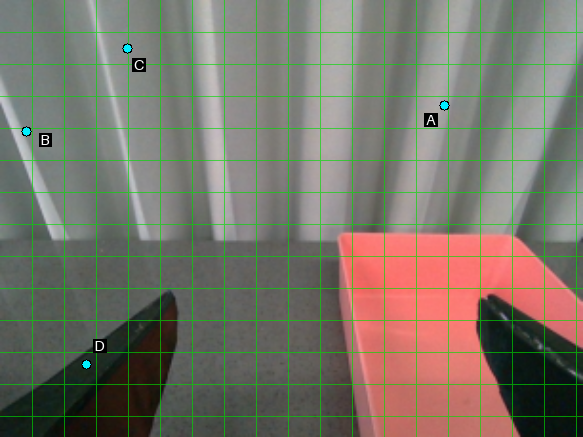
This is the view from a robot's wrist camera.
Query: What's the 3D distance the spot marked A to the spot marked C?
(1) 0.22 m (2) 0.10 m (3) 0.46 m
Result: (3)
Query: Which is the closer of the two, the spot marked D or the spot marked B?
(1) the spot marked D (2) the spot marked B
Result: (1)
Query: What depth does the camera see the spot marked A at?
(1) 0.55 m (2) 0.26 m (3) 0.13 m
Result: (1)
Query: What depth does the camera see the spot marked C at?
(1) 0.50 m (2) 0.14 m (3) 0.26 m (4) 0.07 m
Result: (1)
